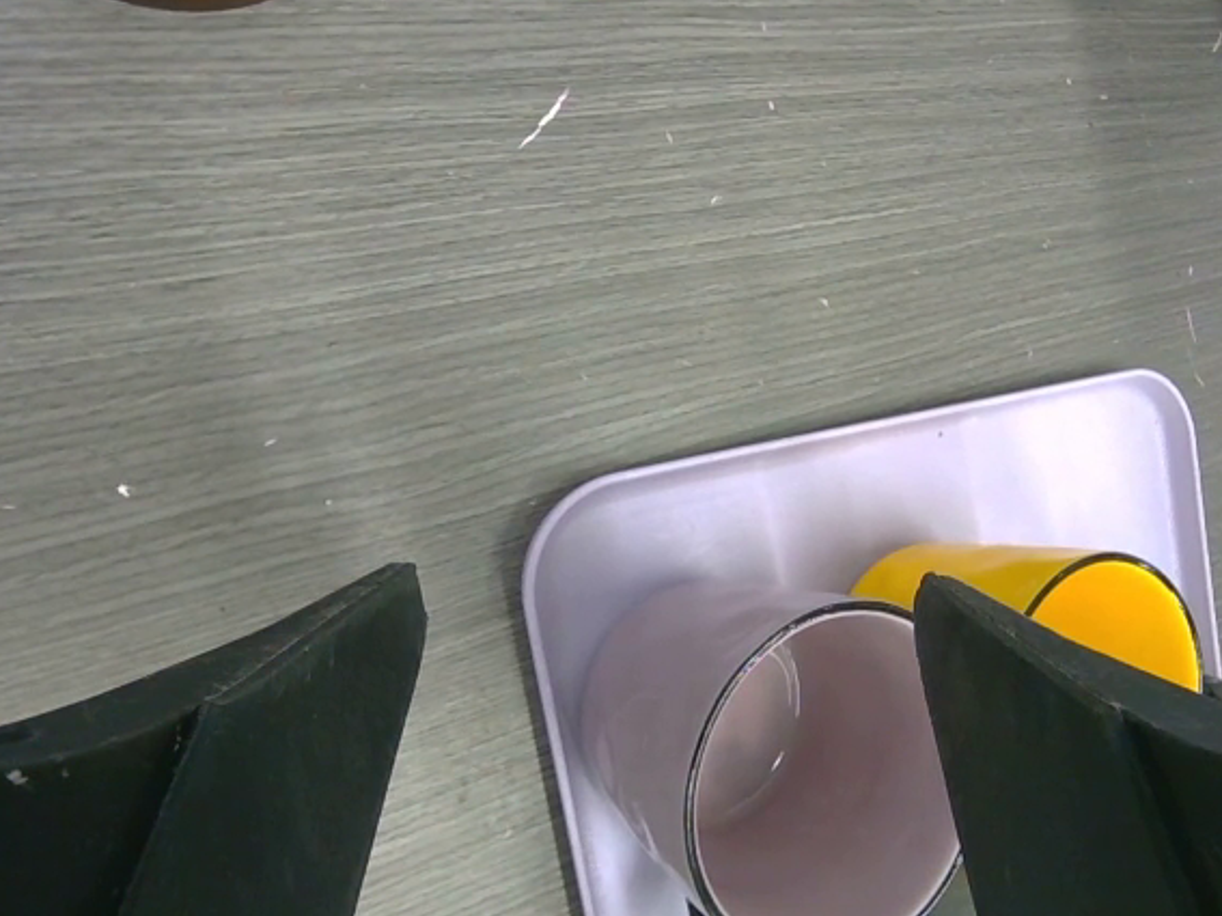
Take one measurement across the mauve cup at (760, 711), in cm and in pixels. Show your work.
Real size ≈ 11.1 cm
Edge pixels: (661, 593), (927, 910)
Size in the image = sqrt((927 - 661)^2 + (910 - 593)^2) = 414 px
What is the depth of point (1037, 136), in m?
0.348
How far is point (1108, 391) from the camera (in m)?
0.362
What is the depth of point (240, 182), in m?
0.224
